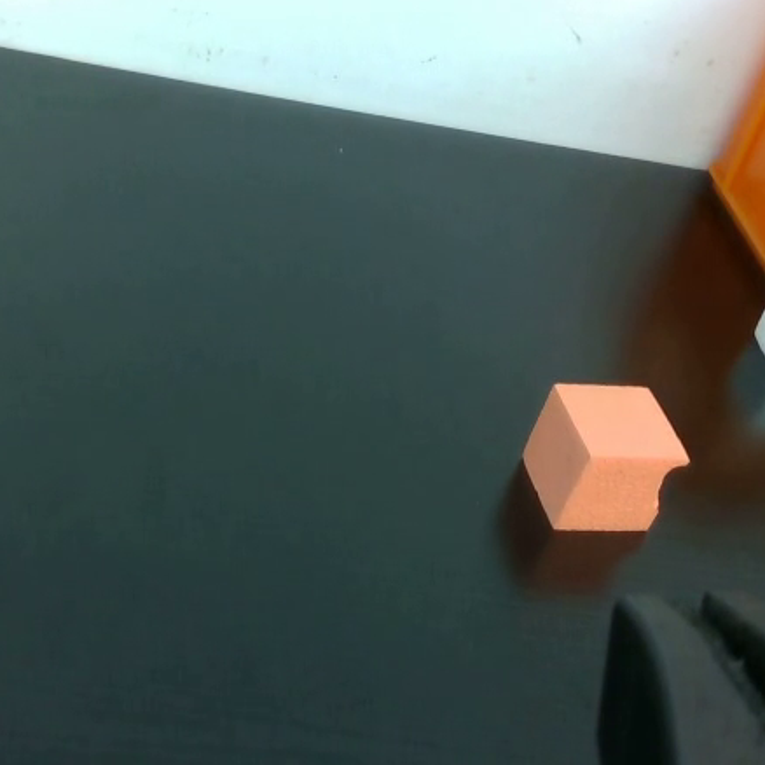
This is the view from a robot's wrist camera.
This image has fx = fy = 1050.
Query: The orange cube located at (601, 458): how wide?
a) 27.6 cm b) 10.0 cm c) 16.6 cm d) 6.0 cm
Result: d)
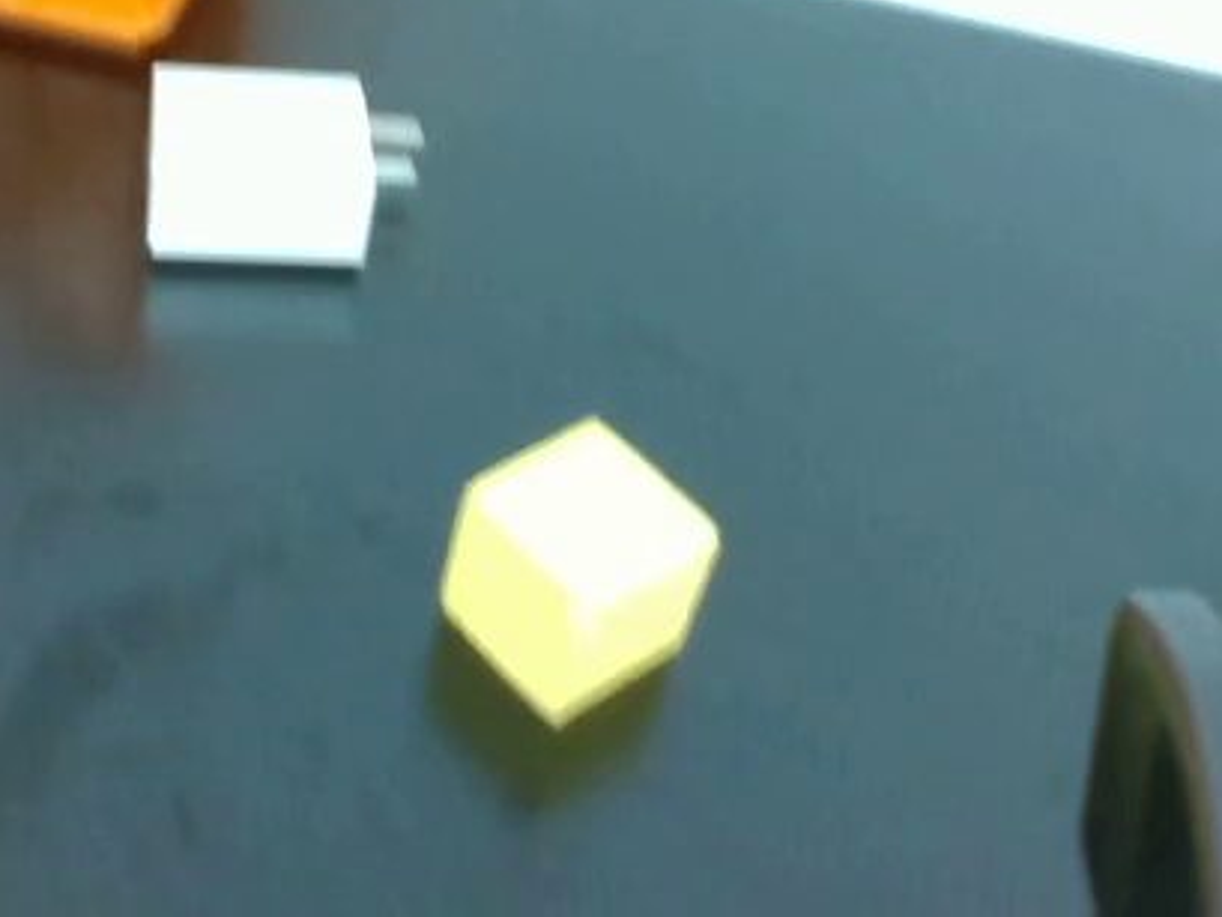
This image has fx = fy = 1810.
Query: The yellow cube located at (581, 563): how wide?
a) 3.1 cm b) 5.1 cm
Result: b)
